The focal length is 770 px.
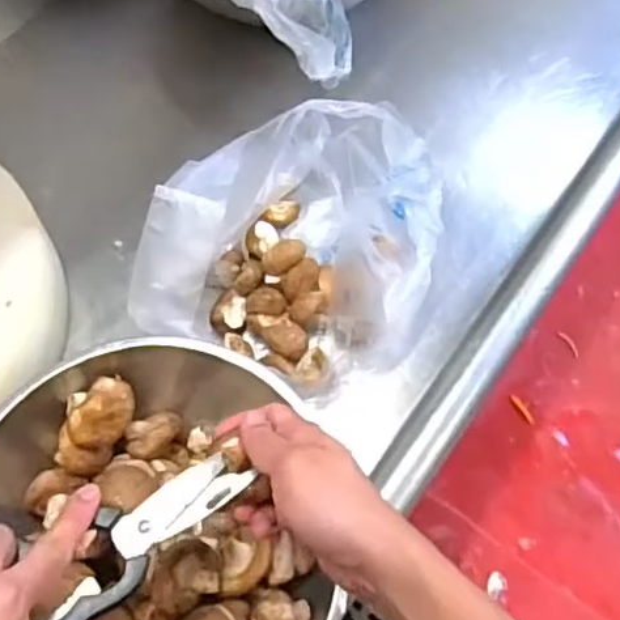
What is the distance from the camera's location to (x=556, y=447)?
3.016 feet

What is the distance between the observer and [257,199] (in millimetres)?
663

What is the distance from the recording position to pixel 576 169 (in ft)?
2.588

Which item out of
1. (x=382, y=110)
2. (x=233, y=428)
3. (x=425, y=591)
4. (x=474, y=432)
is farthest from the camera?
(x=474, y=432)

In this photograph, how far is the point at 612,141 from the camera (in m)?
0.784

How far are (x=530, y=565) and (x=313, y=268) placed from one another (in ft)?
1.405

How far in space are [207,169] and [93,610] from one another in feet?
1.195

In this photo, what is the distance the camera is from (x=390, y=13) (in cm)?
88.7

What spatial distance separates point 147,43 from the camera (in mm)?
909

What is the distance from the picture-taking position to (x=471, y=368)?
0.679 meters

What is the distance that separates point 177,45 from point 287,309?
41.7cm

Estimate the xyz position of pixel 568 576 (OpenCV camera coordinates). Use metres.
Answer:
(0.288, 0.294, 0.889)

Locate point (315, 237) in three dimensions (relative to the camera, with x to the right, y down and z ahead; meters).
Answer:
(0.005, -0.071, 0.733)

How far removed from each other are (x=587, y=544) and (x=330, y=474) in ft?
1.890

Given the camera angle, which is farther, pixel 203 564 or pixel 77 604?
pixel 203 564

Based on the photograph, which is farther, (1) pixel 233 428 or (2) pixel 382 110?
(2) pixel 382 110

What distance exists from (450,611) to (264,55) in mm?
717

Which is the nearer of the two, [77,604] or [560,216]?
[77,604]

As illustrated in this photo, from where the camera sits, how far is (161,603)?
0.519m

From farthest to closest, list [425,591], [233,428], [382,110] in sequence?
1. [382,110]
2. [233,428]
3. [425,591]

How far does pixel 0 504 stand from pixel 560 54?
2.422 feet

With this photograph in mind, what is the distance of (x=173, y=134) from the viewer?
0.877 meters

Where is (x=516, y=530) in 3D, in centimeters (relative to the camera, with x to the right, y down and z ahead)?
(23.2, 24.6, 89.2)
